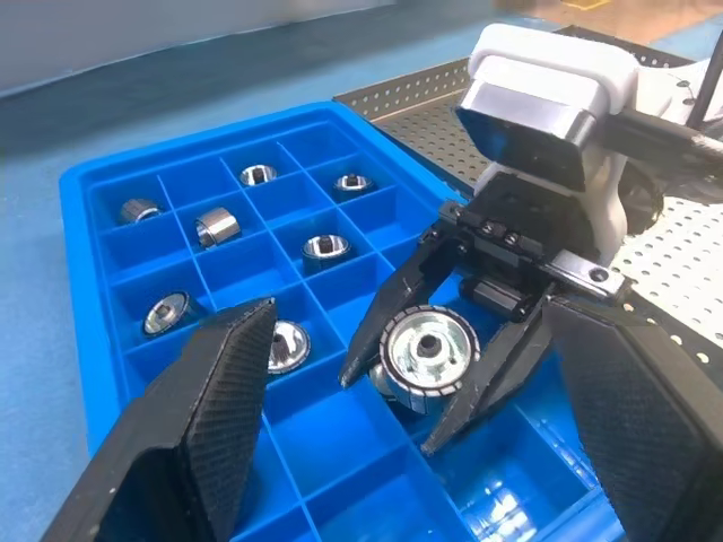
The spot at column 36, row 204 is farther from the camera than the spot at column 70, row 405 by 13.6 cm.
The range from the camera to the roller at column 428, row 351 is 15.8 cm.
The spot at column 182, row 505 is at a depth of 6.4 cm.
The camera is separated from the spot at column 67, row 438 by 23.6 cm.
